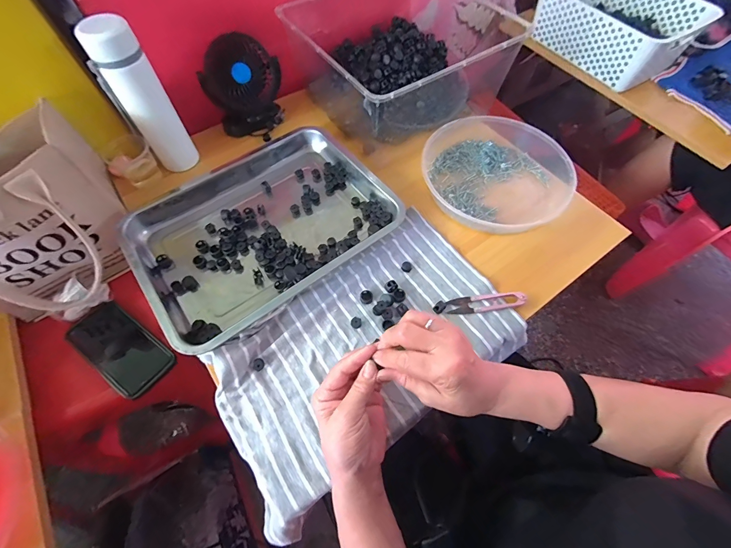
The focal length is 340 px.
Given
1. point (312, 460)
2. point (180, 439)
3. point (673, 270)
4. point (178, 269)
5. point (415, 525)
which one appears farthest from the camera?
point (673, 270)

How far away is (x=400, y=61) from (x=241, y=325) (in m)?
0.536

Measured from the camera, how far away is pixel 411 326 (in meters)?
0.332

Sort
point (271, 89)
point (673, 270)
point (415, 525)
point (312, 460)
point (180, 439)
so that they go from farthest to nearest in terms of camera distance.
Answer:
point (673, 270) → point (180, 439) → point (271, 89) → point (415, 525) → point (312, 460)

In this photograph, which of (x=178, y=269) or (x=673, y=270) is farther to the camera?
(x=673, y=270)

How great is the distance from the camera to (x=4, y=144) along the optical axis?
0.453 meters

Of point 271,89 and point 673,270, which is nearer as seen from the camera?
point 271,89

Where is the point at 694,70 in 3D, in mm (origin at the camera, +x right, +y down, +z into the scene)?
(704, -434, 729)

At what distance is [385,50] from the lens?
621mm

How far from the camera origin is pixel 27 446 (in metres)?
0.415

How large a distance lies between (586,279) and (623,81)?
1.827 feet

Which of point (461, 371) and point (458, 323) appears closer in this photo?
point (461, 371)

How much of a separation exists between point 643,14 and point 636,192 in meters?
0.565

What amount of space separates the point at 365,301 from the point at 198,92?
448mm

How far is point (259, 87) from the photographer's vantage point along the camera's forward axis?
0.576m

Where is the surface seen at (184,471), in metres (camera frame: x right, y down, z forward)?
(-0.342, 0.374, 0.645)

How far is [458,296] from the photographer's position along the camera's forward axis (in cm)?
45.6

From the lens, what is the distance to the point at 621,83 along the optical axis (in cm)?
70.1

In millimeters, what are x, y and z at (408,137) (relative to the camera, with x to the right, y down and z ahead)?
(74, -236, 592)

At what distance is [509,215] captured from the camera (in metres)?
0.516

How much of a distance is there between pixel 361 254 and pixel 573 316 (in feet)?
2.693

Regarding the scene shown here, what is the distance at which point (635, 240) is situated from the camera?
3.618ft

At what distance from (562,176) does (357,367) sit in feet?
1.477
